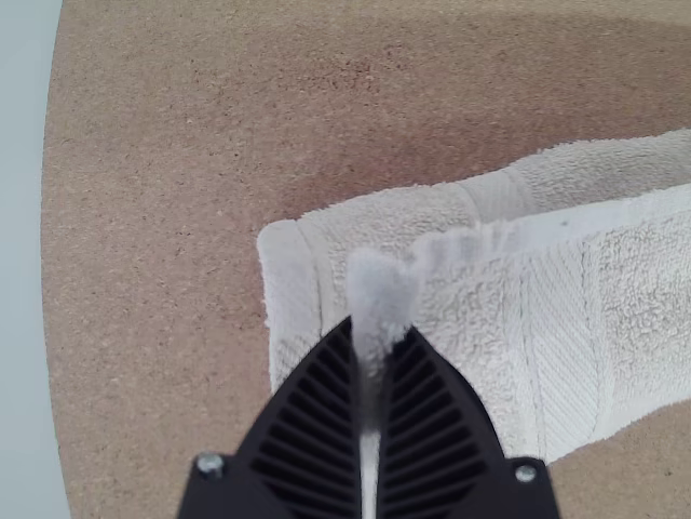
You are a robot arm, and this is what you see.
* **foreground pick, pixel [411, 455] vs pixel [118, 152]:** pixel [411, 455]
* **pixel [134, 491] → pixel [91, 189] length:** 11.2 cm
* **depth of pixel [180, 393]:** 18.9 cm
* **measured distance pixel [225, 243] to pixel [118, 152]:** 5.8 cm
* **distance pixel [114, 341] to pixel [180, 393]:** 3.0 cm
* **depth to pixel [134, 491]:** 18.1 cm
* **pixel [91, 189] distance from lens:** 20.0 cm
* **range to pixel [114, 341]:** 19.0 cm
